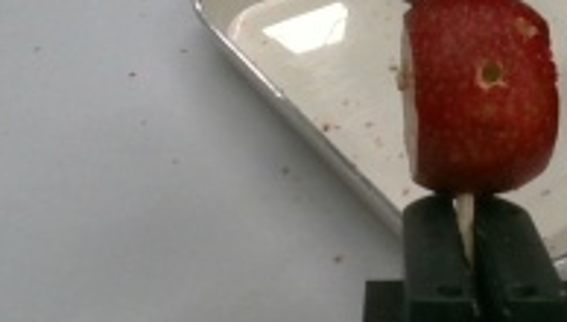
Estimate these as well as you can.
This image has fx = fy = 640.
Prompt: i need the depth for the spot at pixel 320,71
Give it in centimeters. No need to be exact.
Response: about 21 centimeters

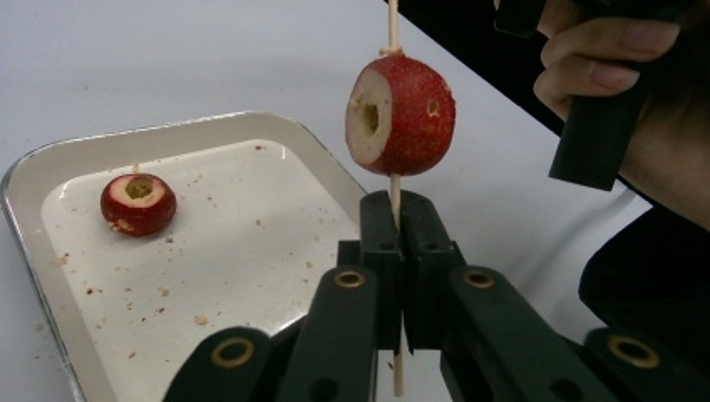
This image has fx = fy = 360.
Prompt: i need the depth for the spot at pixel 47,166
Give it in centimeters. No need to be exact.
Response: about 16 centimeters

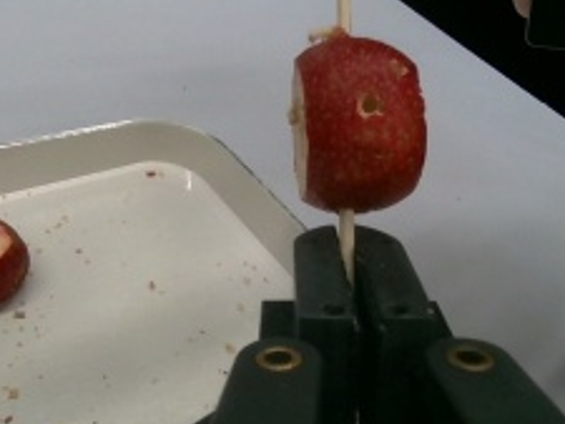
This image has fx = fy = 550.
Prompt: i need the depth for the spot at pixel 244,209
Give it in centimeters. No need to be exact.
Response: about 23 centimeters

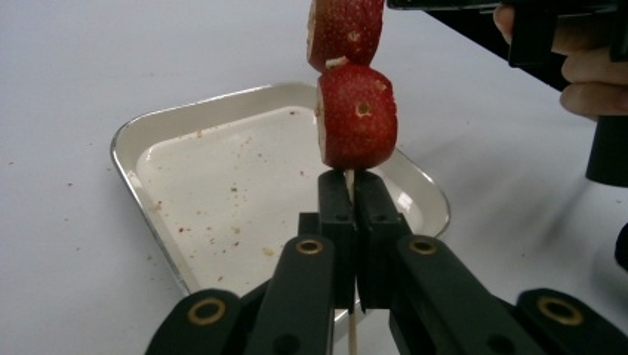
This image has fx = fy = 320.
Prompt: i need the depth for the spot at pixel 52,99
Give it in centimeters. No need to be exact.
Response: about 20 centimeters

